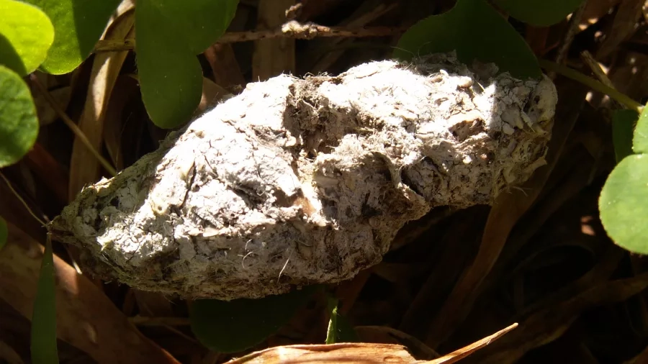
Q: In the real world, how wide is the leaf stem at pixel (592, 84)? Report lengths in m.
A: 0.001 m
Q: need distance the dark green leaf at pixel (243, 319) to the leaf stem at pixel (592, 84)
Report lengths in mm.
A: 50 mm
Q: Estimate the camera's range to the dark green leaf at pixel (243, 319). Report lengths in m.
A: 0.095 m
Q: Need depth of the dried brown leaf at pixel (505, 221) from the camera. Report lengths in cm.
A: 9.8 cm
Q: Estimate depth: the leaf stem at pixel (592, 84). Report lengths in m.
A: 0.095 m
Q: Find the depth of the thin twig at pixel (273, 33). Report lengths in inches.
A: 3.9 in
